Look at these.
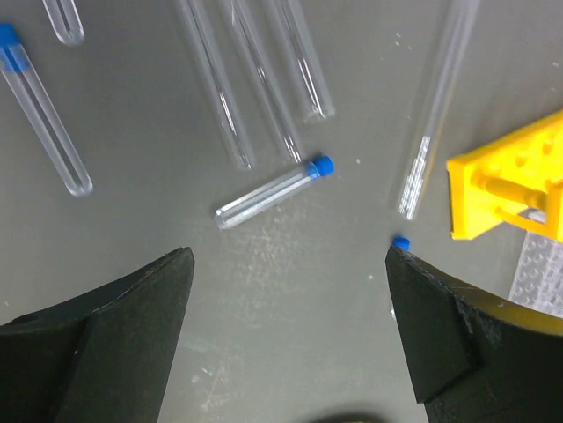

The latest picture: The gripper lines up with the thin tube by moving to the right.
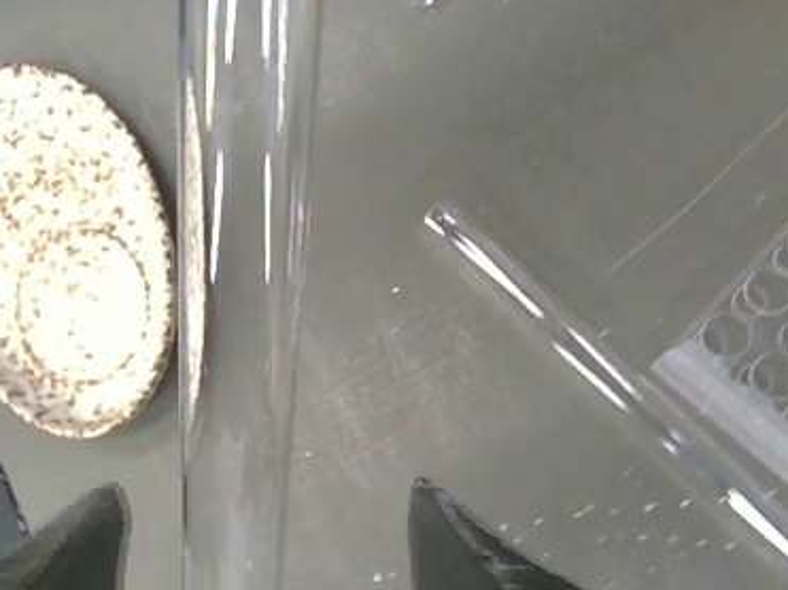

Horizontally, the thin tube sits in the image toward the right.
